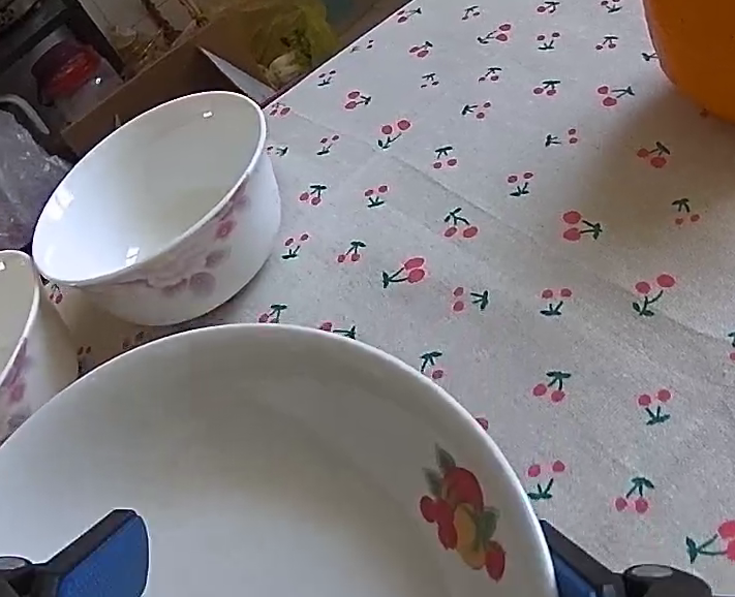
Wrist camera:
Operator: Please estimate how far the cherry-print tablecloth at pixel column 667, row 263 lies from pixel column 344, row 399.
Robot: 0.141 m.
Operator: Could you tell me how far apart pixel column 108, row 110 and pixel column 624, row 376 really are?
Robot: 0.991 m.
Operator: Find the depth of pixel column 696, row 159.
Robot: 0.267 m.
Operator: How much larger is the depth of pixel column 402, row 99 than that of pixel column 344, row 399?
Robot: 0.205 m.
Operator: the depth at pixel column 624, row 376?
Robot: 0.225 m.
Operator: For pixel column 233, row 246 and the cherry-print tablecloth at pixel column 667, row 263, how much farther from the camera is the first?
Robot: 0.043 m.
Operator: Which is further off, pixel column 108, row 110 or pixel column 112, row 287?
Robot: Pixel column 108, row 110.
